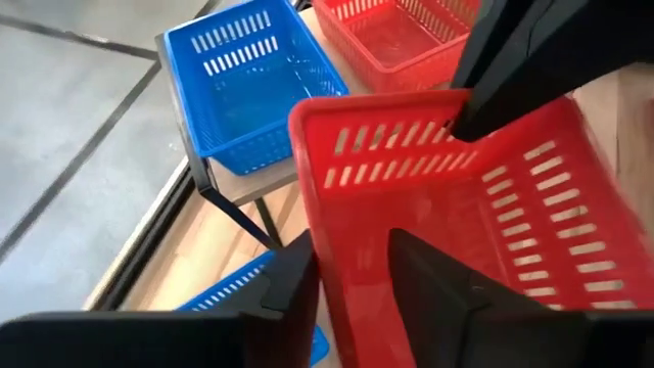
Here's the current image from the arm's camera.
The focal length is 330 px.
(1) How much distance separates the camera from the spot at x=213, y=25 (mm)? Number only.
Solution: 299
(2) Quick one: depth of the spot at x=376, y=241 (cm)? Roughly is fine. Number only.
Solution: 14
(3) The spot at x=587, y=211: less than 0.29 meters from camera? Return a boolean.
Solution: true
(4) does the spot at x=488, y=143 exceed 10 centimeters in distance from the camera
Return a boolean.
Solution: true
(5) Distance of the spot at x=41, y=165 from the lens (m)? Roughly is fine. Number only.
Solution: 1.65
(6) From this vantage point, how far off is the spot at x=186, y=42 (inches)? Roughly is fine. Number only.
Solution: 12
